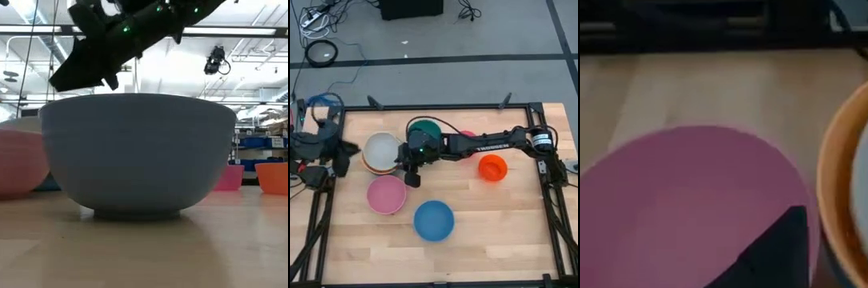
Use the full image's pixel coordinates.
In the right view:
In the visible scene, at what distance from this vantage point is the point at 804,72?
38.1 centimetres

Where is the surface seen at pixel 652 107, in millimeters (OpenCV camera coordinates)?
(-63, -33, 388)

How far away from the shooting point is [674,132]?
27.2 centimetres

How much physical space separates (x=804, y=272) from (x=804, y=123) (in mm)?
269

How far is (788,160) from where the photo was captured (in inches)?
9.52

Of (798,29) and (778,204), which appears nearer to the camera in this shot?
(778,204)

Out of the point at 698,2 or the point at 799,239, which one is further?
the point at 698,2

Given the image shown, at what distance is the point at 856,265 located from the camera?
0.17 m

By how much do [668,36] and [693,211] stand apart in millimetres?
198

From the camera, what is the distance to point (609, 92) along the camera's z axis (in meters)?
0.41

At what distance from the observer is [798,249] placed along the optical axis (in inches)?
3.07

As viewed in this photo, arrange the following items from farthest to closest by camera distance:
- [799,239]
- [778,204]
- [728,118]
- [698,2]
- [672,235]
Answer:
[698,2] > [728,118] > [672,235] > [778,204] > [799,239]

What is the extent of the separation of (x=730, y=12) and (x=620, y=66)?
0.12 meters

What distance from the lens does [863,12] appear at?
375 mm

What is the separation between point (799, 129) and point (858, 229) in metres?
0.17

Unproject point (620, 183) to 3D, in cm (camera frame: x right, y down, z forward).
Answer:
(-6.3, 2.5, 27.1)

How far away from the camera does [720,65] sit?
0.41m

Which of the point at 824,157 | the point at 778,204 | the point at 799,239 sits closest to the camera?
the point at 799,239

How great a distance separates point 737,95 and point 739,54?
0.06 m

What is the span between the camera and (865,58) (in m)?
0.38

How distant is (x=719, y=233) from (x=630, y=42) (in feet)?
0.76

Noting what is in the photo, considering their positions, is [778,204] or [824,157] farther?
[778,204]

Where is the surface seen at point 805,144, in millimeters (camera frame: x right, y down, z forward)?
(67, 0, 329)
